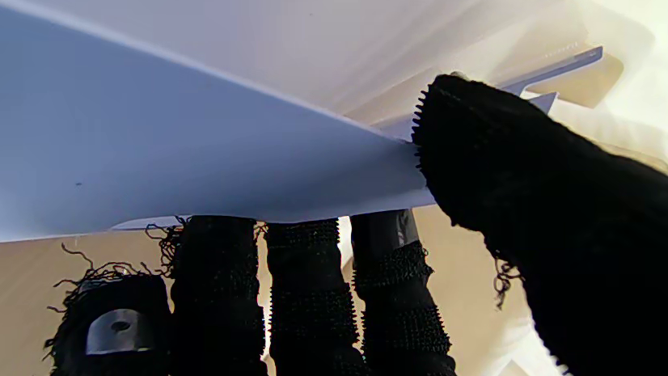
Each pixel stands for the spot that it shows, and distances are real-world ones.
As the crow flies, point 465,259 to point 622,69 is 273mm.
As the crow flies, point 640,102 to point 512,295 is 249mm.
Measured from the camera, point 613,113 is 480mm away.
As the crow flies, point 634,65 to point 474,279 is 294mm.
